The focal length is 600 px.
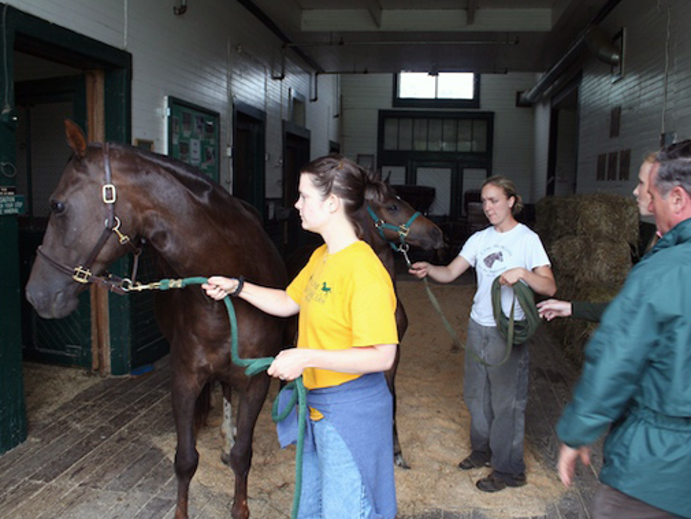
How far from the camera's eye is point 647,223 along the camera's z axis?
19.4 ft

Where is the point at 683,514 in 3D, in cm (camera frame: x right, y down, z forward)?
(77, 58, 136)

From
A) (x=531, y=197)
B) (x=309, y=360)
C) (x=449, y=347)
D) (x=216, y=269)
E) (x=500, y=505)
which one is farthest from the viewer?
(x=531, y=197)

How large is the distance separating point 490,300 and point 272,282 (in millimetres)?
1058

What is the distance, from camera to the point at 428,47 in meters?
9.00

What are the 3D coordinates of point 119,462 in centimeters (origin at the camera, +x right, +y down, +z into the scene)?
(-118, 106, 319)

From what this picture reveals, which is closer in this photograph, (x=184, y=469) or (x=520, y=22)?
(x=184, y=469)

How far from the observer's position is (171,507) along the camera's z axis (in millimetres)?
2738

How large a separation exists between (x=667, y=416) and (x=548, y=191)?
1194cm

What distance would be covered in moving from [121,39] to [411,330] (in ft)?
12.5

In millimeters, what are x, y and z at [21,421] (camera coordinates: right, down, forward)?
(-1785, 889, 3369)

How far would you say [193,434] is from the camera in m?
2.43

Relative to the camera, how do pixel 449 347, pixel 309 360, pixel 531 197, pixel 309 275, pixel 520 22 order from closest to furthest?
pixel 309 360, pixel 309 275, pixel 449 347, pixel 520 22, pixel 531 197

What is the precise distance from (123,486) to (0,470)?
0.68 metres

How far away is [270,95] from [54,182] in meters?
3.78

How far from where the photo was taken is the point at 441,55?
31.4ft

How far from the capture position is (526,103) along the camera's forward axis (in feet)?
47.6

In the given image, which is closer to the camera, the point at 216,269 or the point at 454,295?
the point at 216,269

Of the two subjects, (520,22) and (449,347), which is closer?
(449,347)

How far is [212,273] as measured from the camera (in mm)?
2227

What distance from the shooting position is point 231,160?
641 cm

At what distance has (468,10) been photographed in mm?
7423

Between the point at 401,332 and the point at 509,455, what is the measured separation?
2.63 feet
